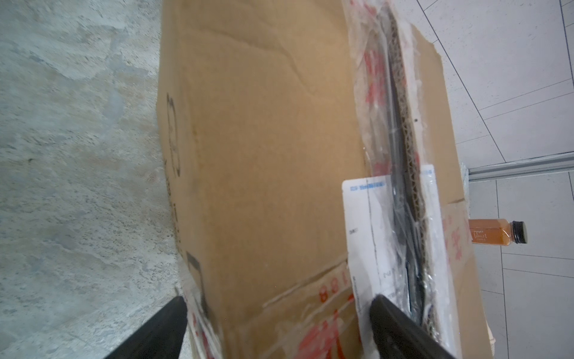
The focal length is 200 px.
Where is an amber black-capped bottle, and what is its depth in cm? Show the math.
Position in the image: (497, 232)
Edges: (498, 219), (498, 244)
Size in the image = 244 - 219 = 25 px
True size ≈ 5.1 cm
Distance = focal length × true size / size in the image = 200 × 5.1 / 25 = 40.8 cm
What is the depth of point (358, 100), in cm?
9.8
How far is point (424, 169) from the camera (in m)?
0.107
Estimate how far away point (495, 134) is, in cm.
49.2
